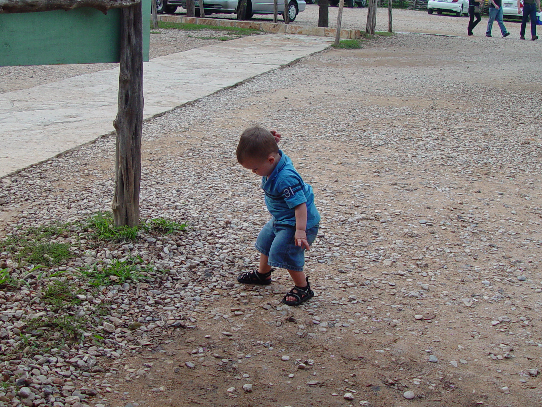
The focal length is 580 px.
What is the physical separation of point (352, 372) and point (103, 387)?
3.57 ft

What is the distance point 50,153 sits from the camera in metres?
5.36

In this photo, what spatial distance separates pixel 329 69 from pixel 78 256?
28.1 feet

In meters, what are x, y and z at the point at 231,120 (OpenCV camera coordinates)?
(-0.48, -1.01, 6.98)

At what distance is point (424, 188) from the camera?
5026mm

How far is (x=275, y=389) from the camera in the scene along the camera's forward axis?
98.4 inches

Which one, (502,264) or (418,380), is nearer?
(418,380)

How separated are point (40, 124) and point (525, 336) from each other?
17.5 ft

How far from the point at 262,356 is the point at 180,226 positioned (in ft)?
4.67

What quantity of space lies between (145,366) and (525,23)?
1880 centimetres

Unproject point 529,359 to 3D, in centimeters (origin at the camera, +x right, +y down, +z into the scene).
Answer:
(122, 73, 280)

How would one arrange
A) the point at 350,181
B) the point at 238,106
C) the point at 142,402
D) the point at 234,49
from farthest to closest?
the point at 234,49, the point at 238,106, the point at 350,181, the point at 142,402

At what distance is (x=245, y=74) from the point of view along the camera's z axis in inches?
394

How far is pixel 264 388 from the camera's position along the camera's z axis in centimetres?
251

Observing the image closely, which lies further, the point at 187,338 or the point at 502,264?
the point at 502,264

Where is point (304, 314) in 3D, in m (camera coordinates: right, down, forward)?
(0.18, 0.59, 3.11)

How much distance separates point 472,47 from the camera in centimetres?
1569

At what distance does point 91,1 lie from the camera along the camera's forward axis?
2.74 meters

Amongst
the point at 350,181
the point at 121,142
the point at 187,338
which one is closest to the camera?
the point at 187,338

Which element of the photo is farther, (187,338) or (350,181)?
(350,181)

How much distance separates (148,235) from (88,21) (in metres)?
1.40

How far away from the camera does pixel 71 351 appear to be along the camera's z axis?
2.63 m

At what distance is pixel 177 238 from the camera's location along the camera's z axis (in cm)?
378
